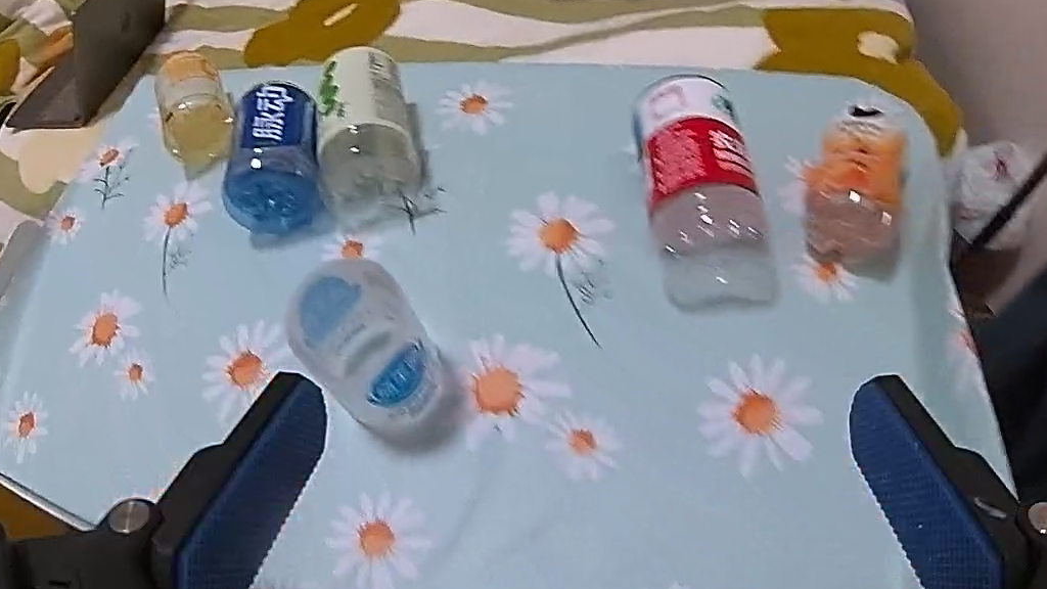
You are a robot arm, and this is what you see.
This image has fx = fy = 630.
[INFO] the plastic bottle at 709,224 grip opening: 6 centimetres
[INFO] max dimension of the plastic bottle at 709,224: 14 centimetres
